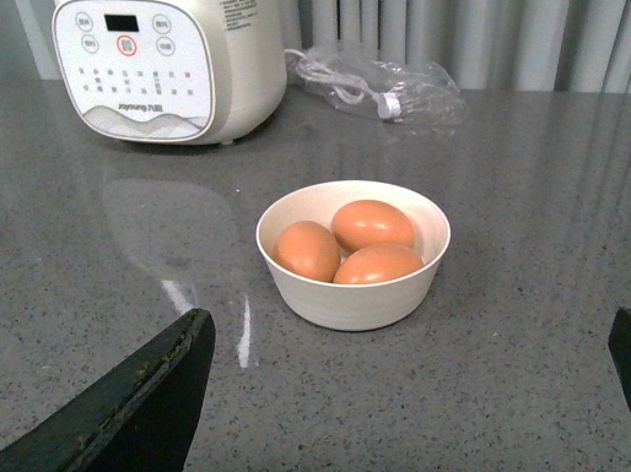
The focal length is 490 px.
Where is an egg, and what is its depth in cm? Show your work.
Position in the image: (306, 250)
Opposite edges: (279, 236), (339, 263)
Apparent span = sqrt((339 - 279)**2 + (263 - 236)**2) = 66 px
Actual span ~ 4.2 cm
Depth = focal length * actual span / apparent span = 490 * 4.2 / 66 = 31.2 cm
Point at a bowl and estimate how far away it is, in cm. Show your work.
Position in the image: (352, 308)
Opposite edges: (263, 255), (442, 255)
Apparent span = 442 - 263 = 179 px
Actual span ~ 10.8 cm
Depth = focal length * actual span / apparent span = 490 * 10.8 / 179 = 29.6 cm
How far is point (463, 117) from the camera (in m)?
0.616
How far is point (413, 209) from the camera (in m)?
0.335
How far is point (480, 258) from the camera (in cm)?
35.4
